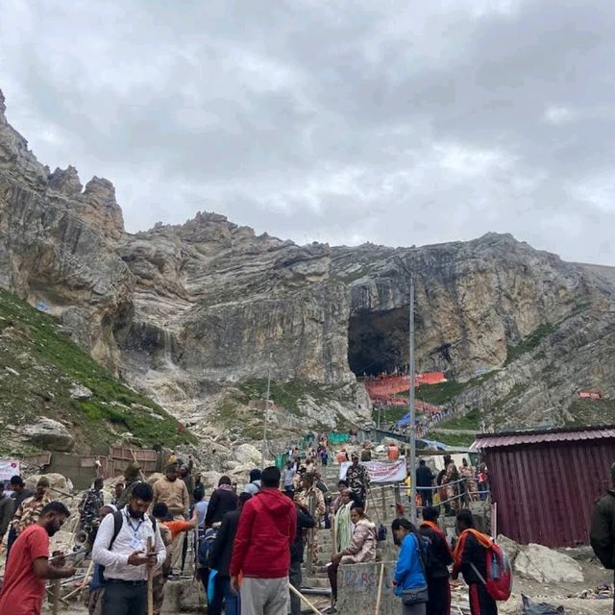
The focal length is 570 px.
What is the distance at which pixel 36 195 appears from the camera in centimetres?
5138

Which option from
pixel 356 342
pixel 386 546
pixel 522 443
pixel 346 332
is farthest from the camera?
pixel 356 342

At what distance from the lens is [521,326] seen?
78.5 meters

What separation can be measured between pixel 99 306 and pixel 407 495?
132ft

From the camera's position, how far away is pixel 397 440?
37.2m

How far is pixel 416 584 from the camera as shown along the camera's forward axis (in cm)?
598

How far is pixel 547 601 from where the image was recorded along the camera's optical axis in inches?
360

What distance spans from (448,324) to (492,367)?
8097mm

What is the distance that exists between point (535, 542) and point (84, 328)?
136 ft

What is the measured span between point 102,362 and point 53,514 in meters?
45.5

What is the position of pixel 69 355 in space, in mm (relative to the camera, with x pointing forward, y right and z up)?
(38219, -15905, -3181)

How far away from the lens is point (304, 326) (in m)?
66.9

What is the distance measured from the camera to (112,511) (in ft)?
17.3

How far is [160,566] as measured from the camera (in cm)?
599

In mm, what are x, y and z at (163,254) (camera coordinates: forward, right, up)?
(75438, -18963, 7040)

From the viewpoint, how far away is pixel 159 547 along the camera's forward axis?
5.39 m

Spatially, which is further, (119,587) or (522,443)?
(522,443)

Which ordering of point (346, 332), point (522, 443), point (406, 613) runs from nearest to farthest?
1. point (406, 613)
2. point (522, 443)
3. point (346, 332)

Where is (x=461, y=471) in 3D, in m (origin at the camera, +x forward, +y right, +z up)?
(16.58, 4.47, -4.75)

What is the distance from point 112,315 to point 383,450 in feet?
104

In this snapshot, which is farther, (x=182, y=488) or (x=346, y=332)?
(x=346, y=332)

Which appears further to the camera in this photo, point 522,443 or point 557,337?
point 557,337

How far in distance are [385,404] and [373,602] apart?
62249mm
